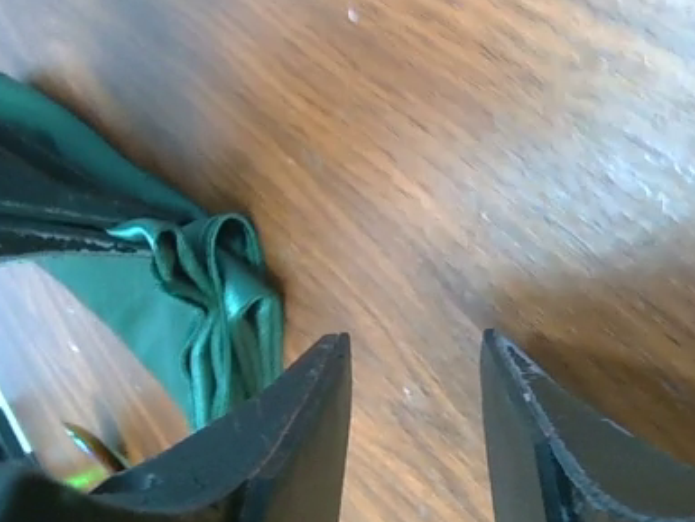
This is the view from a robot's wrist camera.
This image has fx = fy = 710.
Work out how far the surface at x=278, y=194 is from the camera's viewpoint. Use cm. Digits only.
21.0
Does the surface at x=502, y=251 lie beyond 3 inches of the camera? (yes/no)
Yes
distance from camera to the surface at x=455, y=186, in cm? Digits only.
15.4
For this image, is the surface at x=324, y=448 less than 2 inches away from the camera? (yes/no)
No
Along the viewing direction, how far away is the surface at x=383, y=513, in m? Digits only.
0.209
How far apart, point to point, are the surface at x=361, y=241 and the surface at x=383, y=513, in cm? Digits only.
8.3
